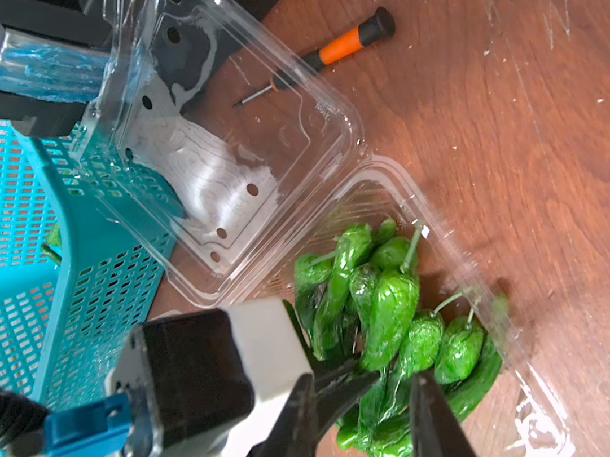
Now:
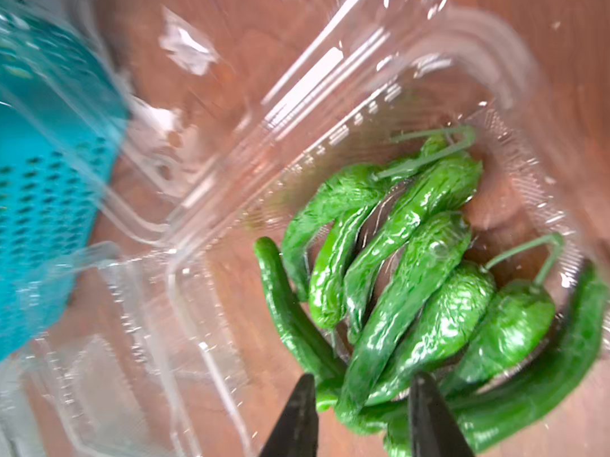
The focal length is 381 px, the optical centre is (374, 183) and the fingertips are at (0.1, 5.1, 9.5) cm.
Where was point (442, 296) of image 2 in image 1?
[411, 335]
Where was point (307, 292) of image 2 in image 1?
[312, 336]
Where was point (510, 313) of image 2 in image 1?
[457, 345]
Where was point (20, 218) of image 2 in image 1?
[106, 299]
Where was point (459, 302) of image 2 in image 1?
[423, 338]
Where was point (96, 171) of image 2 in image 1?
[161, 258]
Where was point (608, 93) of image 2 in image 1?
[489, 186]
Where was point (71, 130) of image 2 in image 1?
[149, 230]
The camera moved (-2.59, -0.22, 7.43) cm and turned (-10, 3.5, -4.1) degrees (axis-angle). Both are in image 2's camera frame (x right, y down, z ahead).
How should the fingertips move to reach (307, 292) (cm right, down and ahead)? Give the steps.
In image 1: (312, 336)
Lens distortion: small, but non-square pixels can throw off triangulation
Estimated depth ≈ 18.5 cm
Right of the camera ≈ -3.2 cm
Down from the camera ≈ 4.9 cm
From the fingertips = (right, down, depth) - fingertips = (-3.2, 4.9, 18.5) - (0.1, 5.1, 9.5) = (-3.3, -0.2, 9.0) cm
If I closed now, would that point be between the fingertips? no
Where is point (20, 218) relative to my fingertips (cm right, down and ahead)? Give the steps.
In image 1: (106, 299)
Lens distortion: small
Without the rotation = (106, 299) rotated by (10, -3.5, 4.1) degrees = (74, 213)
Shift in x = 74 - 20 = 54 px
Pixels from centre = 74 - 374 = -300 px
Depth = (focal length * move right - pixels from centre * move ahead) / shift = (381 * (-2.59) - (-300) * 7.43) / 54 = (-986.79 - (-2229)) / 54 = 1242.21 / 54 = 23.0 cm
Right of the camera ≈ -21.5 cm
Down from the camera ≈ 2.0 cm
From the fingertips = (right, down, depth) - fingertips = (-21.5, 2.0, 23.0) - (0.1, 5.1, 9.5) = (-21.6, -3.1, 13.5) cm
If I closed now, would that point be between the fingertips? no
